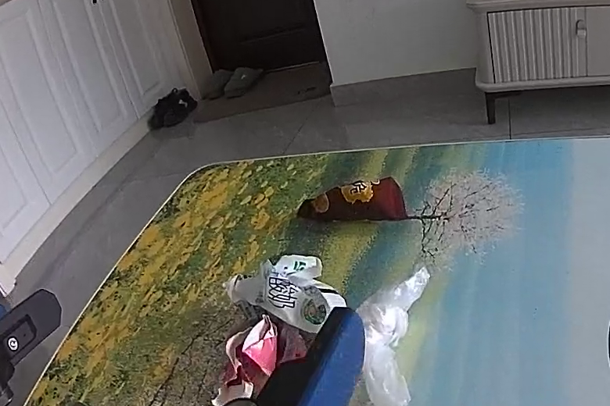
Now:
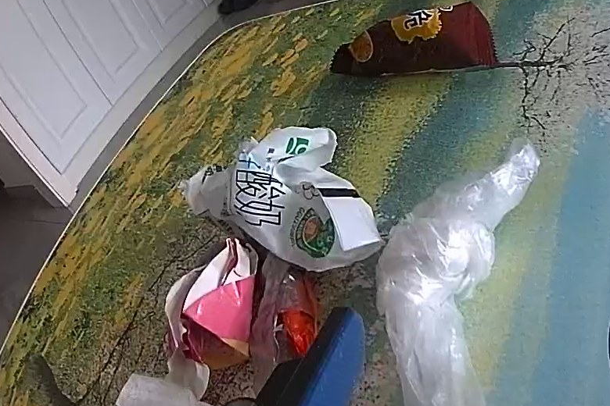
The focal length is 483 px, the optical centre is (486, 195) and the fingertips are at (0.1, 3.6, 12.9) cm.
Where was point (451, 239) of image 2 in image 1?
[386, 313]
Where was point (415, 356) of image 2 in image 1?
[372, 369]
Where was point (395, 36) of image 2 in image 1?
[343, 198]
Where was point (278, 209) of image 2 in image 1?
[293, 299]
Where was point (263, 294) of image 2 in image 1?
[285, 345]
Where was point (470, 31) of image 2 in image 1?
[390, 197]
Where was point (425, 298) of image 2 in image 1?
[375, 341]
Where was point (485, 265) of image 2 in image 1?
[403, 328]
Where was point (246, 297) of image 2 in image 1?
[275, 347]
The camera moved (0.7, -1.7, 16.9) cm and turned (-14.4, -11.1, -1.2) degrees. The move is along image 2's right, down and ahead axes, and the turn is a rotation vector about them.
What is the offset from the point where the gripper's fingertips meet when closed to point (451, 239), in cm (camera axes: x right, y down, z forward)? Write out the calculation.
Match in image 1: (386, 313)
Lens distortion: too large to triangulate
Depth ≈ 15.8 cm
Right of the camera = (x − centre x) × depth ÷ focal length = (451 − 486) × 15.8 ÷ 483 = -1.1 cm
Down from the camera = (y − centre y) × depth ÷ focal length = (239 − 195) × 15.8 ÷ 483 = 1.4 cm
Offset = (right, down, depth) − fingertips = (-1.1, 1.4, 15.8) − (0.1, 3.6, 12.9) = (-1.2, -2.2, 2.9) cm
Between the fingers? no
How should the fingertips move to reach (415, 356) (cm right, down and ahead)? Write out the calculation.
Match in image 1: (372, 369)
Lens distortion: too large to triangulate
Depth ≈ 14.1 cm
Right of the camera ≈ -2.2 cm
Down from the camera ≈ 5.0 cm
Offset = (right, down, depth) − fingertips = (-2.2, 5.0, 14.1) − (0.1, 3.6, 12.9) = (-2.3, 1.4, 1.2) cm
Between the fingers? maybe
